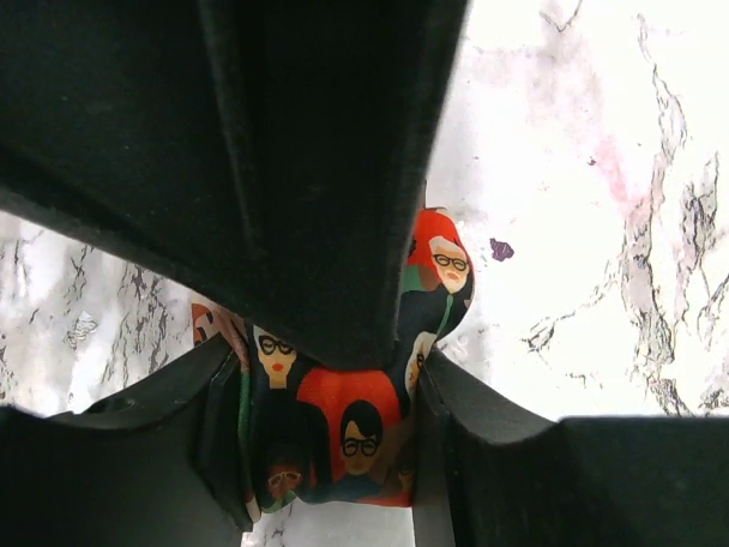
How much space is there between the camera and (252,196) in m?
0.07

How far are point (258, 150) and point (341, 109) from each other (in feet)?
0.04

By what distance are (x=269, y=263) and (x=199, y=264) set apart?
0.035 ft

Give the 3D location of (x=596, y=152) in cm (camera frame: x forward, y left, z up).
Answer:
(17.5, -8.7, 4.5)

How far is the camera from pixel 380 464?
104 mm

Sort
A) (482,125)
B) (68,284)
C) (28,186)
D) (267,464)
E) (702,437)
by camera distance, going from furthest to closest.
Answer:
(482,125), (68,284), (267,464), (28,186), (702,437)

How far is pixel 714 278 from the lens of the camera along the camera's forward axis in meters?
0.17

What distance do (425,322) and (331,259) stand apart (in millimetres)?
37

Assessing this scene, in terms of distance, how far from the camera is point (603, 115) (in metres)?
0.18

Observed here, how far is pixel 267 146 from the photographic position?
0.06 m

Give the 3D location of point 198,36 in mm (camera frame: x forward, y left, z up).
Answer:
(52, 19, 27)

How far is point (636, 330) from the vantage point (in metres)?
0.17

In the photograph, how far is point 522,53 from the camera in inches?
6.91

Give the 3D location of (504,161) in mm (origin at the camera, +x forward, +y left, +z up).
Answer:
(170, -51, 41)

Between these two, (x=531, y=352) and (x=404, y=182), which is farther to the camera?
(x=531, y=352)

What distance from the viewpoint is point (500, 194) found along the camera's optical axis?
6.64 inches

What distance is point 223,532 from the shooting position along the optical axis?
0.09m

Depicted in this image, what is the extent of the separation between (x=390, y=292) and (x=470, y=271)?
0.04 m

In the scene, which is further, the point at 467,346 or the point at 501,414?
the point at 467,346

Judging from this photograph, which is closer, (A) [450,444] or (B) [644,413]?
(A) [450,444]

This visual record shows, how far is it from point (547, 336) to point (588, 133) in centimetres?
7.8

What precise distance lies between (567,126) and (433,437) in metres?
0.14

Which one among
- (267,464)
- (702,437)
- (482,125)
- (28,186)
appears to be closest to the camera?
(702,437)
